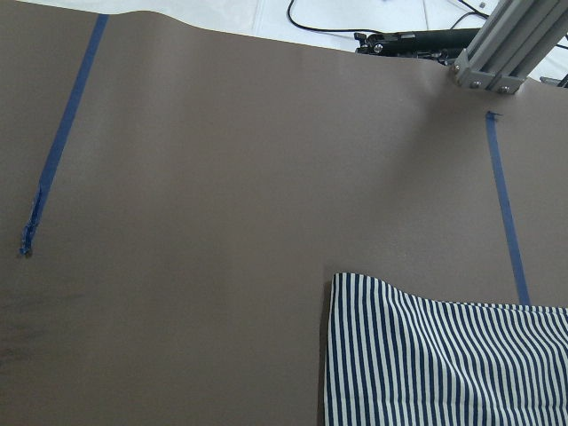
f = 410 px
Question: Is the spot at 393,20 less than 300mm from the camera? (Y/N)
Answer: N

Question: How far back from the lens is the spot at 284,281?
Answer: Roughly 321mm

Question: How far apart, point to point, are the spot at 289,271 and the spot at 79,402?
Answer: Roughly 168mm

Question: Quick one: the spot at 424,396 nearer the lens than the spot at 263,41? (Y/N)
Answer: Y

Question: Work out which of the spot at 79,402 and the spot at 208,85 is closer to the camera.
Answer: The spot at 79,402

Question: Find the distance between the spot at 289,271 and the camera.
Answer: Roughly 326mm

